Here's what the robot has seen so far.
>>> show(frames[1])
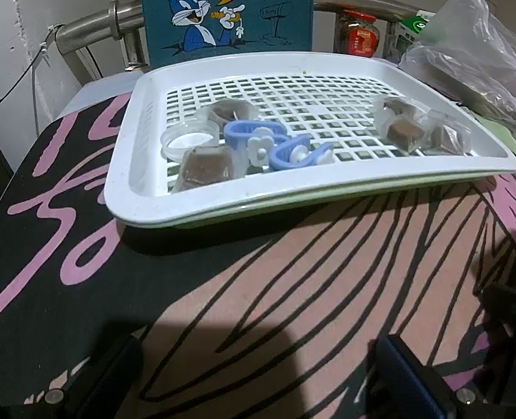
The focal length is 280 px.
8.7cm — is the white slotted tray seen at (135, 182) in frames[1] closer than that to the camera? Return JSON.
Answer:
{"result": false}
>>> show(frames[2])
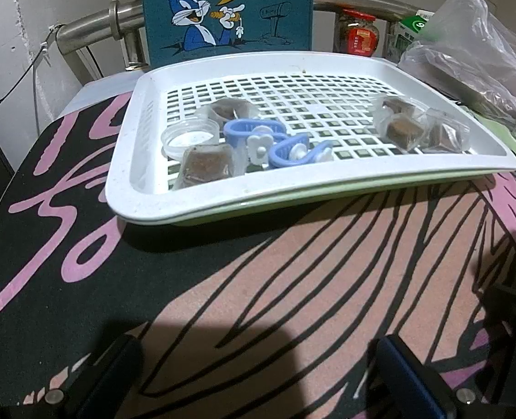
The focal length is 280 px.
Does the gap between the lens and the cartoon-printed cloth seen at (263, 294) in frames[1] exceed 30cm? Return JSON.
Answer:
{"result": false}
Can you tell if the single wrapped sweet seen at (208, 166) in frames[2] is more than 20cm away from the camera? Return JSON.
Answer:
{"result": false}
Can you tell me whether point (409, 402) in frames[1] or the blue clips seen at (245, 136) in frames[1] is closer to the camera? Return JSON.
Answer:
{"result": "point (409, 402) in frames[1]"}
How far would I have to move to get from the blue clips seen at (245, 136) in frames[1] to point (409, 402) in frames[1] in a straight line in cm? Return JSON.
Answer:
{"result_cm": 15.3}
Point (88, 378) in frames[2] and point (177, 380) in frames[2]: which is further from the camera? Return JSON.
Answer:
{"result": "point (177, 380) in frames[2]"}
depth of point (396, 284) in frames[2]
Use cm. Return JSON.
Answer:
{"result_cm": 12.7}
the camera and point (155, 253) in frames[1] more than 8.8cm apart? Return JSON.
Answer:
{"result": true}
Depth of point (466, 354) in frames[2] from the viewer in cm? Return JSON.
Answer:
{"result_cm": 9.6}
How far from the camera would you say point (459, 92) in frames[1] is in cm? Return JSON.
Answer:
{"result_cm": 33.9}
